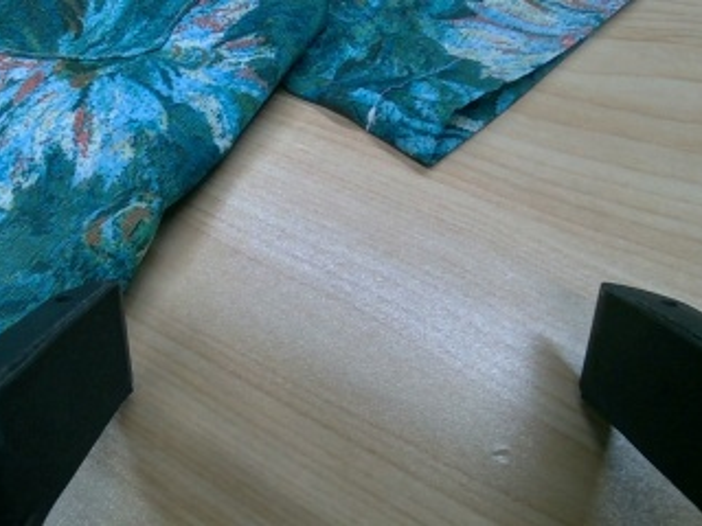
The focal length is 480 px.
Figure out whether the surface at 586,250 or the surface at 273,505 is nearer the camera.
The surface at 273,505.
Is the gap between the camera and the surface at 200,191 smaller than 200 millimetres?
Yes.
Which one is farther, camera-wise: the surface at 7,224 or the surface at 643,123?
The surface at 643,123.
